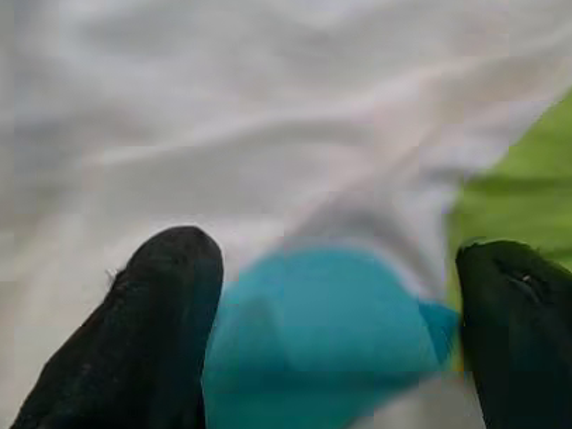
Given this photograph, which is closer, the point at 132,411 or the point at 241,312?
the point at 132,411

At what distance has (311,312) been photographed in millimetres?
99

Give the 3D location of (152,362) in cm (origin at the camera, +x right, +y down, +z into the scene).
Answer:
(-1.6, 1.7, 6.6)

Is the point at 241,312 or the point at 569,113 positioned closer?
the point at 241,312

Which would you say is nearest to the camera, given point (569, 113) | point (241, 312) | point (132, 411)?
point (132, 411)

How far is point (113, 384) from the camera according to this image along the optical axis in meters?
0.062

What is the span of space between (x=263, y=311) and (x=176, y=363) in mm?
32

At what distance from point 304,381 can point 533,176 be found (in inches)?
3.66

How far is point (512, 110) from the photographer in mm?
161

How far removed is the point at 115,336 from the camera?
0.069 meters

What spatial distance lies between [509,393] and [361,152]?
0.299 feet

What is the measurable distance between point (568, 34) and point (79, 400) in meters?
0.165

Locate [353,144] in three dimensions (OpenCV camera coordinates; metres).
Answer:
(0.019, -0.019, 0.160)

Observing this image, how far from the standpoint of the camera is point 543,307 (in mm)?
75

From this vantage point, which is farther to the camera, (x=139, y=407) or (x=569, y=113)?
(x=569, y=113)

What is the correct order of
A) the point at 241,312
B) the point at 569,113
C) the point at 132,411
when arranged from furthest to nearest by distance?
the point at 569,113 → the point at 241,312 → the point at 132,411

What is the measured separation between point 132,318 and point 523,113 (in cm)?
13.0

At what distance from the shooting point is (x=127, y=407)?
0.204ft

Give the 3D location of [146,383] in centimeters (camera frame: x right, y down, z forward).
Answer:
(-1.6, 1.9, 6.4)

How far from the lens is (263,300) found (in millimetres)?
105

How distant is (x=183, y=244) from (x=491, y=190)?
0.316ft

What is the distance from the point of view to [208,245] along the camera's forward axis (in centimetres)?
9.4

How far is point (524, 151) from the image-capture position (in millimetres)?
155
